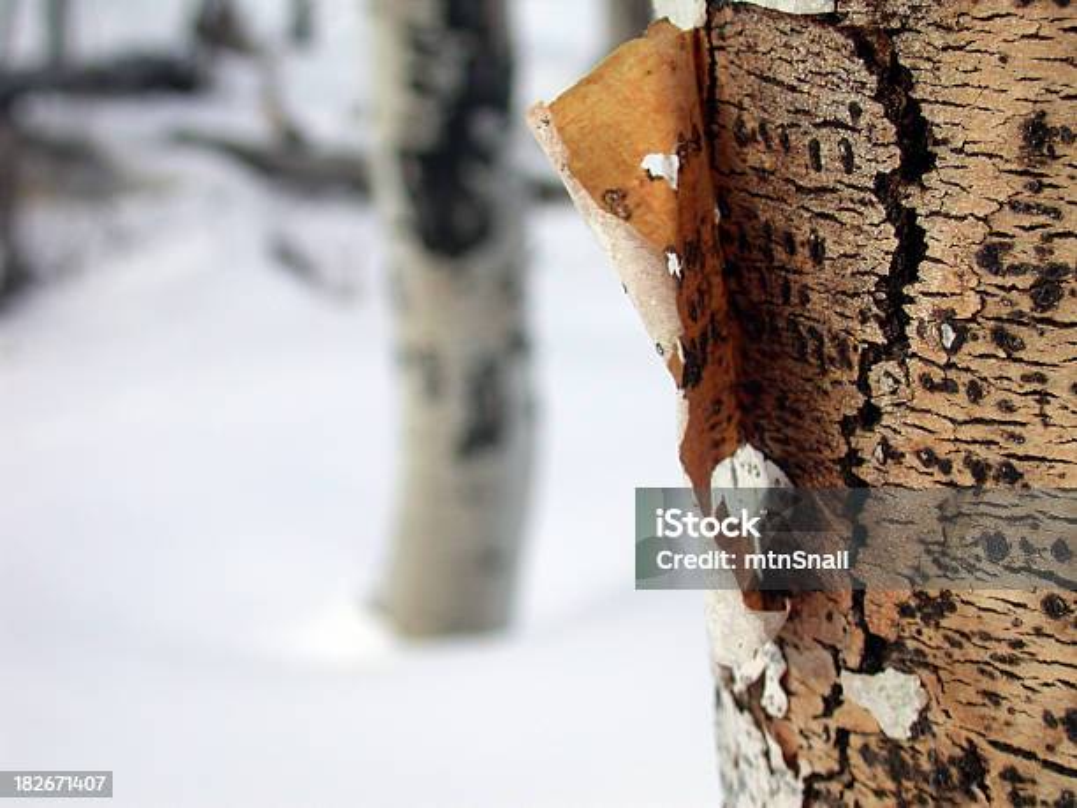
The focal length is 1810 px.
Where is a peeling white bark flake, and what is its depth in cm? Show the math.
Position in the image: (620, 245)
Edges: (532, 108), (681, 351)
Size in pixels = sqrt((681 - 532)**2 + (351 - 108)**2) = 285 px
True size ~ 7.0 cm
Depth = focal length * true size / size in pixels = 1810 * 7.0 / 285 = 44.5 cm
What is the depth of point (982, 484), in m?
0.436
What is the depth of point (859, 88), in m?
0.424
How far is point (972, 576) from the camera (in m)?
0.442
